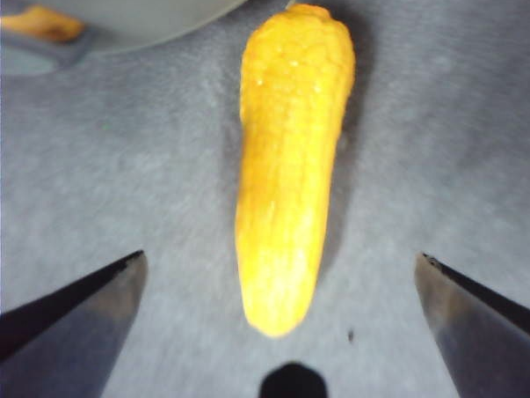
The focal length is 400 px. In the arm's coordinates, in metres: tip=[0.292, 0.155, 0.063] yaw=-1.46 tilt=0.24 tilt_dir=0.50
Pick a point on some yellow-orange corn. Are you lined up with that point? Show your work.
Yellow-orange corn: pixel (289, 165)
Where the gripper would land: (292, 246)
Error right in the picture ≈ -0.002 m
Error up in the picture ≈ 0.031 m
Picture right, in the arm's axes = (cos(yaw), sin(yaw)) = (cos(-1.46), sin(-1.46)) = (0.111, -0.994)
Picture up, in the arm's axes = (-sin(yaw), cos(yaw)) = (0.994, 0.111)
Move = error right · picture right + error up · picture up = -0.002 · (0.111, -0.994) + 0.031 · (0.994, 0.111) = (0.031, 0.005) m
Goal = tip + move = (0.292, 0.155) + (0.031, 0.005) = (0.323, 0.160) m
Distance to move = √(0.031² + 0.005²) = 0.031 m
Lined up (within 0.02 m)? 0.031 ≥ 0.02, so no
